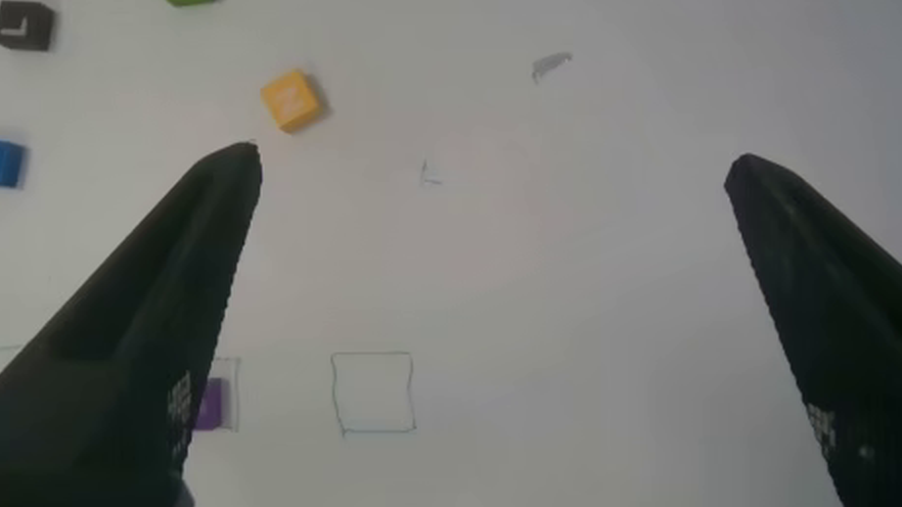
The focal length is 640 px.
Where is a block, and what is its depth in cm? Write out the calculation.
Position in the image: (24, 16)
Endpoints: (22, 50), (26, 3)
Apparent size = √((26 − 22)² + (50 − 3)²) = 47 px
Physical size ≈ 3.2 cm
Depth = focal length × physical size / apparent size = 640 × 3.2 / 47 = 43.6 cm
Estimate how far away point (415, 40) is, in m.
0.418
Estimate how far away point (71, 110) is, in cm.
42.9
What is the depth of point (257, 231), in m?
0.408
